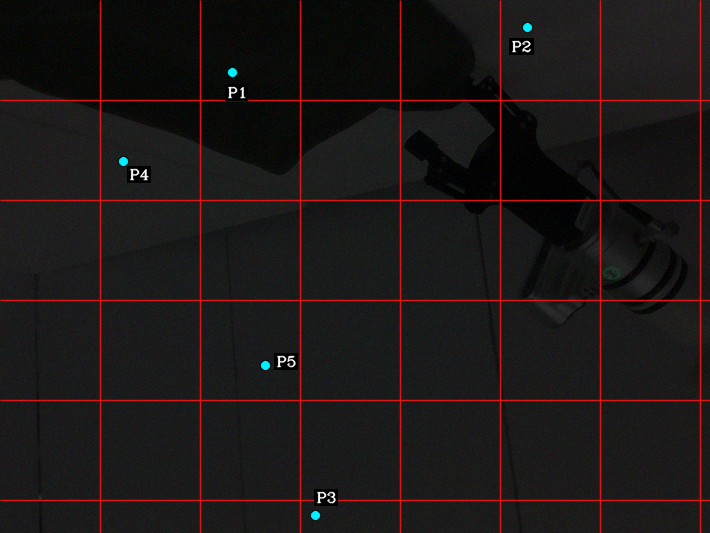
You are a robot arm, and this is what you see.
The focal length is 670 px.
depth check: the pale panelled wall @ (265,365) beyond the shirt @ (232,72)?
yes
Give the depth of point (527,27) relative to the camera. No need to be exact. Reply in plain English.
Point (527,27) lies at roughly 48 cm from the camera.
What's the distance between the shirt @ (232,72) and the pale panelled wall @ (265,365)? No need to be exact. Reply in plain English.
Measured in 3D, the distance from the shirt @ (232,72) to the pale panelled wall @ (265,365) is 57 cm.
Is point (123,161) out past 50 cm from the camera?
yes
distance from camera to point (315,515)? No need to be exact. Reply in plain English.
Point (315,515) is at a depth of 92 cm.
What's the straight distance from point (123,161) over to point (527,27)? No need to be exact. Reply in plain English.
The vector from point (123,161) to point (527,27) has a length of 41 cm.
